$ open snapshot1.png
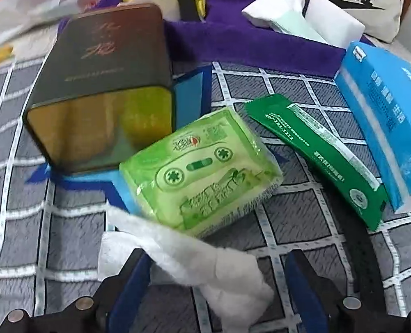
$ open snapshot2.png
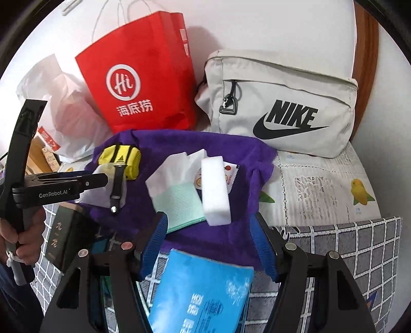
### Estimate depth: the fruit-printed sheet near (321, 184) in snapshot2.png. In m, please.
In camera coordinates, the fruit-printed sheet near (321, 184) in snapshot2.png has a depth of 0.228 metres.

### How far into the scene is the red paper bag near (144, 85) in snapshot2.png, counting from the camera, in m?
The red paper bag near (144, 85) in snapshot2.png has a depth from the camera of 0.247 metres.

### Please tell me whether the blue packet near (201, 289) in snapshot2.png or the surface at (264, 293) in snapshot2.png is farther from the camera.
Between the surface at (264, 293) in snapshot2.png and the blue packet near (201, 289) in snapshot2.png, the one that lies farther from the camera is the surface at (264, 293) in snapshot2.png.

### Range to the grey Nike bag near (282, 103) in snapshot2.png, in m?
The depth at the grey Nike bag near (282, 103) in snapshot2.png is 0.222 metres.

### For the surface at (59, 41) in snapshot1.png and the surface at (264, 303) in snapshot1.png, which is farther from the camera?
Given the surface at (59, 41) in snapshot1.png and the surface at (264, 303) in snapshot1.png, the farther one from the lens is the surface at (59, 41) in snapshot1.png.

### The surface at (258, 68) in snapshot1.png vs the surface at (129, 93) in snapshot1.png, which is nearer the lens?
Comparing how far the surface at (258, 68) in snapshot1.png and the surface at (129, 93) in snapshot1.png are from the camera, the nearer is the surface at (129, 93) in snapshot1.png.

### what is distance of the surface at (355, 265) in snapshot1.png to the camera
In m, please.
The distance between the camera and the surface at (355, 265) in snapshot1.png comes out to 0.120 metres.

